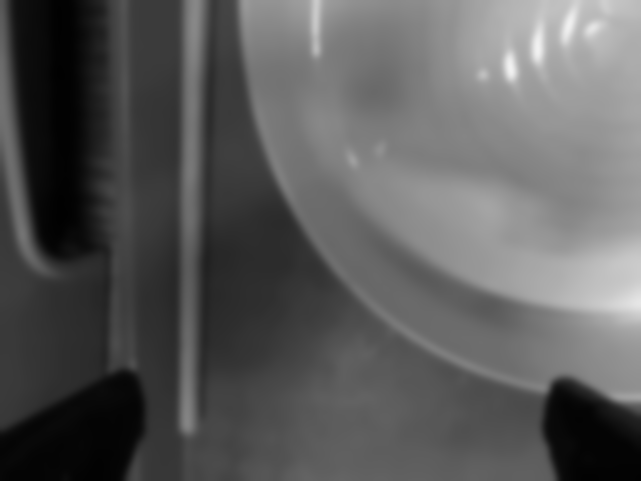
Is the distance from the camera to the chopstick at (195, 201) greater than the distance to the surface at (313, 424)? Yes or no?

No.

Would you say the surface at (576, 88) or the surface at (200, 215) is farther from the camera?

The surface at (200, 215).

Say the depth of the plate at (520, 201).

About 11.4 cm.

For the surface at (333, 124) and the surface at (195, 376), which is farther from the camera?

The surface at (195, 376).

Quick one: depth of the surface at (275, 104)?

About 12.2 cm.

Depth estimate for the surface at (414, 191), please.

About 12.1 cm.

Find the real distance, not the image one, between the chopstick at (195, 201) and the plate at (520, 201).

About 9.3 cm.

